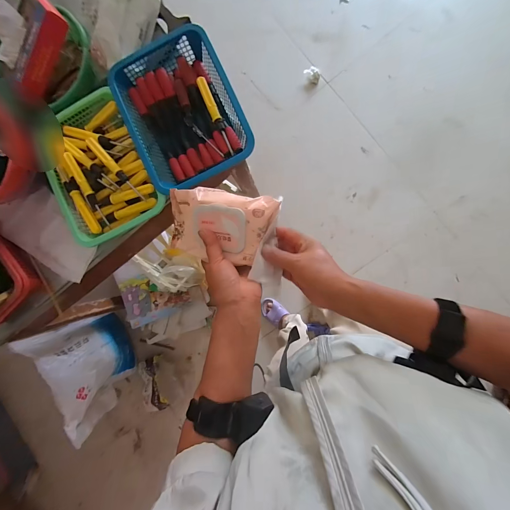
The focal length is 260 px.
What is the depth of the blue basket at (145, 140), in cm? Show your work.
Endpoints: (149, 43), (213, 177)
Real size ≈ 30.9 cm
Size in the image = sqrt((213 - 149)^2 + (177 - 43)^2) = 148 px
Distance from the camera = focal length * real size / size in the image = 260 * 30.9 / 148 = 54.3 cm
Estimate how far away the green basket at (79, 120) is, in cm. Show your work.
Endpoints: (64, 109), (129, 231)
Real size ≈ 30.0 cm
Size in the image = sqrt((129 - 64)^2 + (231 - 109)^2) = 138 px
Distance from the camera = focal length * real size / size in the image = 260 * 30.0 / 138 = 56.5 cm
